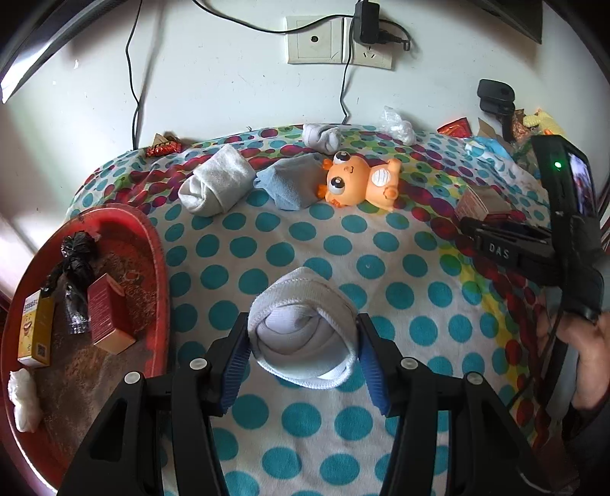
In terms of distance to the camera, between the surface at (318, 408) and the surface at (453, 226) the larger belongs to the surface at (453, 226).
Of the surface at (359, 381) and the surface at (323, 58), the camera is farther from the surface at (323, 58).
distance from the surface at (323, 58) to the surface at (318, 408) is roughly 16.6 inches
Between the surface at (185, 407) and the surface at (257, 66), the distance is 15.7 inches.
The surface at (185, 407) has a depth from the camera of 2.0 inches.
Out of the surface at (151, 423) and the surface at (257, 66), the one further from the camera is the surface at (257, 66).
The segment joining the surface at (151, 423) and the surface at (359, 381) has a length of 5.0 inches.
